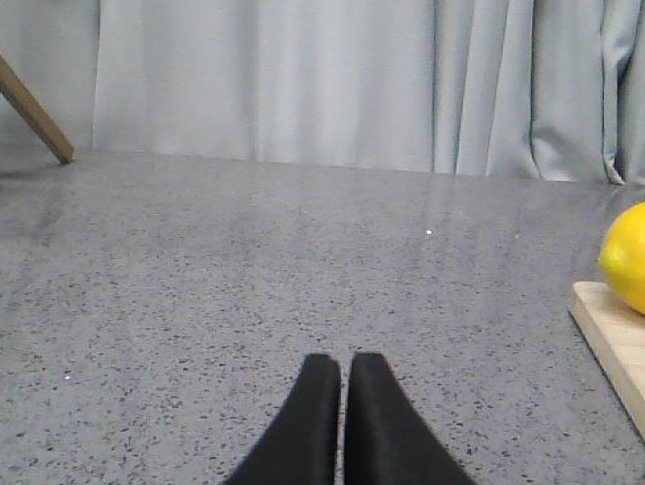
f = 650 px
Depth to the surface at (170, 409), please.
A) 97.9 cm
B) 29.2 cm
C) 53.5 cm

B

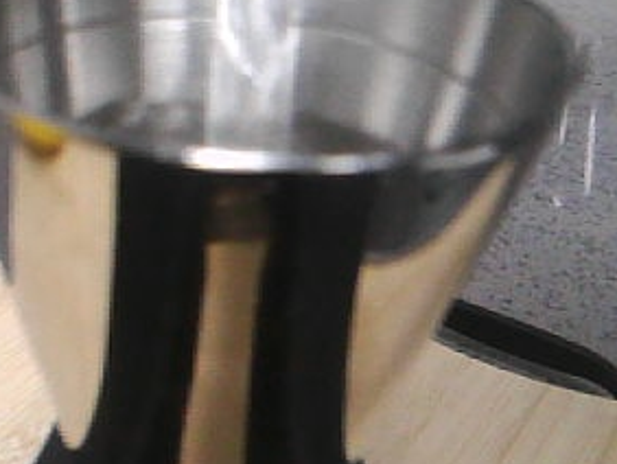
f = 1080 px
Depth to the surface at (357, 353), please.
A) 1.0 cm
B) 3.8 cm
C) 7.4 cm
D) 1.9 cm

C

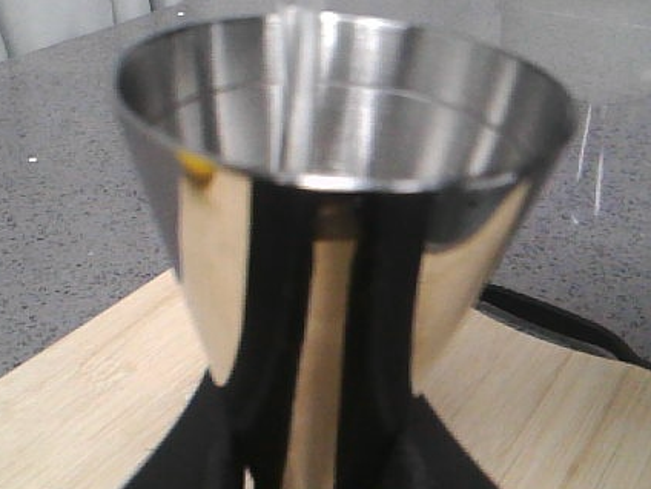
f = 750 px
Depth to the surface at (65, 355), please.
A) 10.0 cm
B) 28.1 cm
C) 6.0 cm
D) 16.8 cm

B

